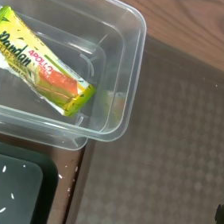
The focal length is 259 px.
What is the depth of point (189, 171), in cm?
36.6
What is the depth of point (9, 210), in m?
0.275
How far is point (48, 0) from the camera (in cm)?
25.5
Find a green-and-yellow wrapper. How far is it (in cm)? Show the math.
Position in the image: (36, 62)
Edge pixels: (20, 76), (49, 47)
Size in pixels = sqrt((49 - 20)^2 + (76 - 47)^2) = 41 px
Physical size: about 4.5 cm
Distance = focal length * physical size / size in pixels = 259 * 4.5 / 41 = 28.4 cm
